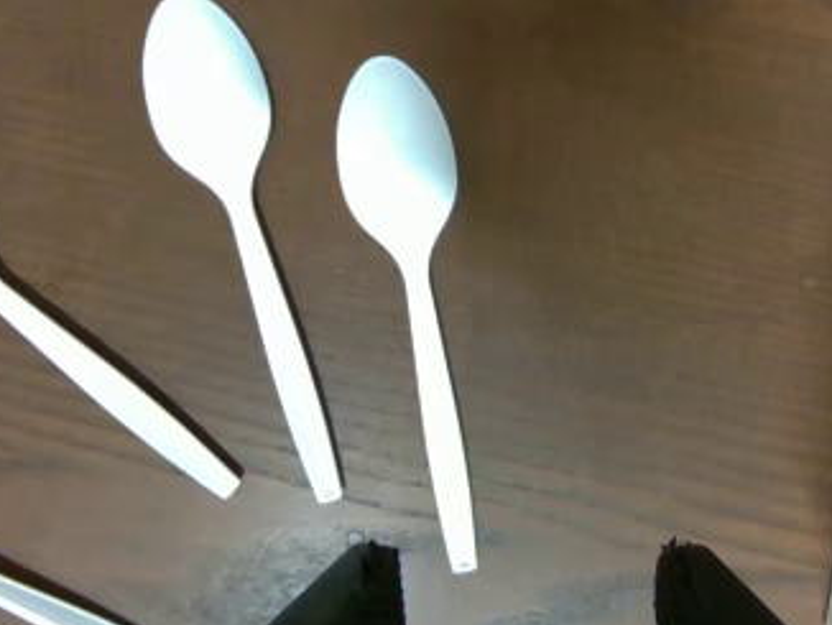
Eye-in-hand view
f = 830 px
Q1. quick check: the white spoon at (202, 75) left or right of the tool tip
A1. Left.

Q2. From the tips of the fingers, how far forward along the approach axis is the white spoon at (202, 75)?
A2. Approx. 19.7cm.

